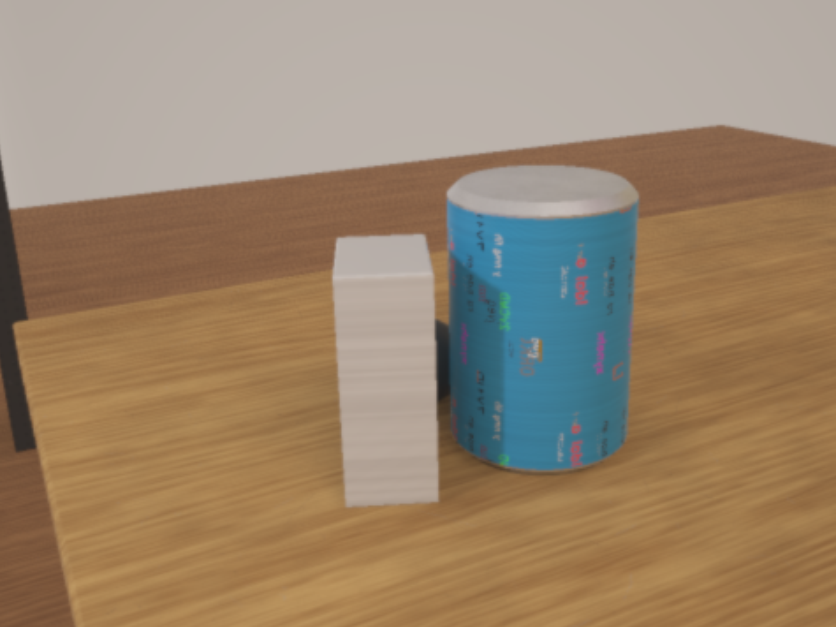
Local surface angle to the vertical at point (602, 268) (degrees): 0
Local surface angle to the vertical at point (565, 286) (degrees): 0
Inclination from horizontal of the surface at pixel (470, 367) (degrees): 90
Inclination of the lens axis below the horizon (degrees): 20
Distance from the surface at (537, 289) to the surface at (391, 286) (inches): 2.2
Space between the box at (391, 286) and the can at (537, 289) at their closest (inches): 0.3
